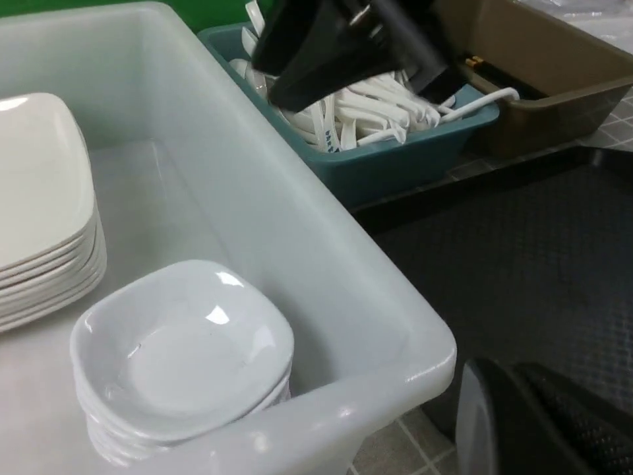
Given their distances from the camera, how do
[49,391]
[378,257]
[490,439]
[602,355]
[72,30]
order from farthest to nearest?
[72,30] > [602,355] > [49,391] > [378,257] > [490,439]

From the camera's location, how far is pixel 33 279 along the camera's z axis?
1.411 feet

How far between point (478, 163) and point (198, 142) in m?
0.323

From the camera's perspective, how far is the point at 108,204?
592 millimetres

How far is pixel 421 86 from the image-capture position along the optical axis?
0.261 meters

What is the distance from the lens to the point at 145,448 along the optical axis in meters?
0.339

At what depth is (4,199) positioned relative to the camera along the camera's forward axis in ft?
1.654

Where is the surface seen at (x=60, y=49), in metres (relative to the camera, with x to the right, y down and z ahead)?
(-0.254, -0.188, 0.585)

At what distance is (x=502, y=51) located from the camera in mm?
877

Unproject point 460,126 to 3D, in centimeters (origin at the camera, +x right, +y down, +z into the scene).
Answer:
(13.8, -10.6, 58.2)

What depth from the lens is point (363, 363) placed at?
14.19 inches

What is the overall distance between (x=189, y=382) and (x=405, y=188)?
0.344 meters

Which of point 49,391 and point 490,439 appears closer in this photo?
point 490,439

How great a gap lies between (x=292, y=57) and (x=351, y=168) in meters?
0.235

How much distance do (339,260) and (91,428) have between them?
18.3 centimetres

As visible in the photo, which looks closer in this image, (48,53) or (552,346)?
(552,346)

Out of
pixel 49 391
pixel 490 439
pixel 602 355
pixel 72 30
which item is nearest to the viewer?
pixel 490 439

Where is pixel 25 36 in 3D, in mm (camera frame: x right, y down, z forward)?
(-281, -194, 566)

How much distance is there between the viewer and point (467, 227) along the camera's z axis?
1.971 ft

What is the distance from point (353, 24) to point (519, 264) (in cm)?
36.0

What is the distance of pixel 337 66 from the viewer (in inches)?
11.67

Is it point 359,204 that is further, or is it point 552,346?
point 359,204

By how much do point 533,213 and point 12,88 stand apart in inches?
21.30
